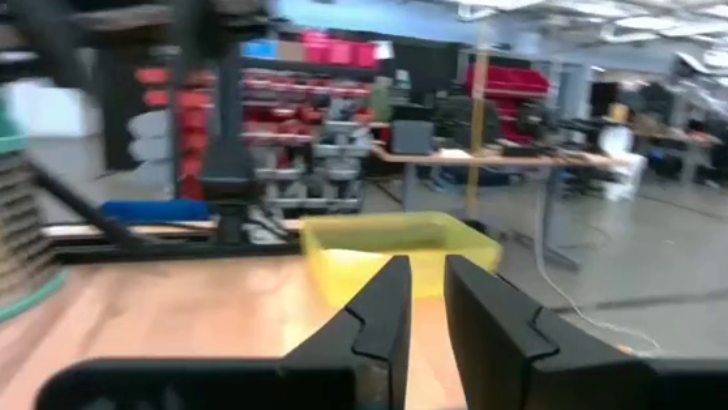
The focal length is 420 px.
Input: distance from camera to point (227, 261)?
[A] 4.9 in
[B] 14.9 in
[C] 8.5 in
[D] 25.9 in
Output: [D]
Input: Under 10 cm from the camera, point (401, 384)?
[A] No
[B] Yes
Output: [B]
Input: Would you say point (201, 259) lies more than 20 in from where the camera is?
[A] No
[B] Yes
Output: [B]
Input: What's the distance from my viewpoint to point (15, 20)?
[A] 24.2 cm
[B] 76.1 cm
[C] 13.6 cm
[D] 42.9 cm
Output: [A]
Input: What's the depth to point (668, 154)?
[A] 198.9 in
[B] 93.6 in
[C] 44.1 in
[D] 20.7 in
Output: [A]
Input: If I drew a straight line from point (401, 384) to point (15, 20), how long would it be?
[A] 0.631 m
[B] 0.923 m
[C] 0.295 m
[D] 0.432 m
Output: [C]
